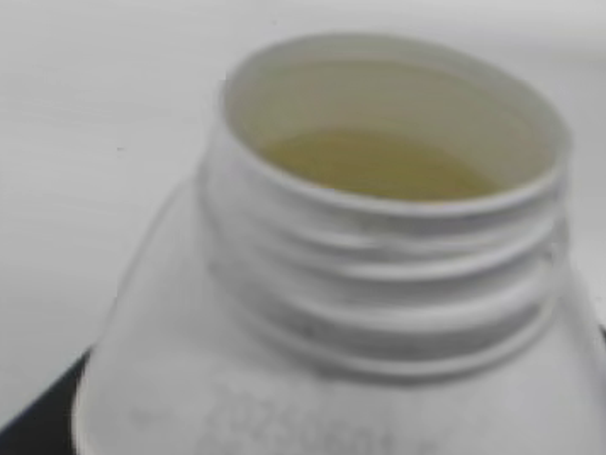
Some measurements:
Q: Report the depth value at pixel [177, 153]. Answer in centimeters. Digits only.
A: 26.8
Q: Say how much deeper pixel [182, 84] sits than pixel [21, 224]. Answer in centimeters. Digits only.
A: 6.8
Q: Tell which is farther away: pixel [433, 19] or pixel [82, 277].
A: pixel [433, 19]
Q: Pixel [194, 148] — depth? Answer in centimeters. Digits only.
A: 27.1
